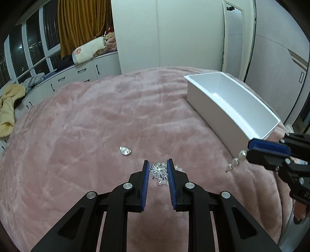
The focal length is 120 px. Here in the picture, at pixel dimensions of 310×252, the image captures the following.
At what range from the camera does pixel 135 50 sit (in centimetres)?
90.8

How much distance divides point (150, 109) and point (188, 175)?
24.1 cm

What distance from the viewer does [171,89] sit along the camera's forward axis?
1.461 feet

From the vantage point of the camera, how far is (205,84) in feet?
1.279

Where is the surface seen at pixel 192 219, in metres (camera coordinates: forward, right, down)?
(0.051, 0.020, 0.047)

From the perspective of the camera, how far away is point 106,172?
249 mm

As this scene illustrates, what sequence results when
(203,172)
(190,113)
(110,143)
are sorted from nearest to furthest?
(203,172) < (110,143) < (190,113)

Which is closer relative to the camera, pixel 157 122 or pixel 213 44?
pixel 157 122

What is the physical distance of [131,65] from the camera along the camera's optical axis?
101.3 centimetres

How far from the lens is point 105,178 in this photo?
9.41 inches

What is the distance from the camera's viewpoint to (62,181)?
0.689ft

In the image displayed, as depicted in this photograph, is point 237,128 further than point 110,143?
No

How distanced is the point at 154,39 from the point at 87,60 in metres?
0.848

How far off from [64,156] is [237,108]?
0.583 m

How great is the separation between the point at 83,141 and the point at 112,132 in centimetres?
9.5

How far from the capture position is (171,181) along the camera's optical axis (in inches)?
3.51

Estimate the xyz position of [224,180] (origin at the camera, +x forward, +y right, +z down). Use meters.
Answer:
(0.223, 0.155, 0.107)
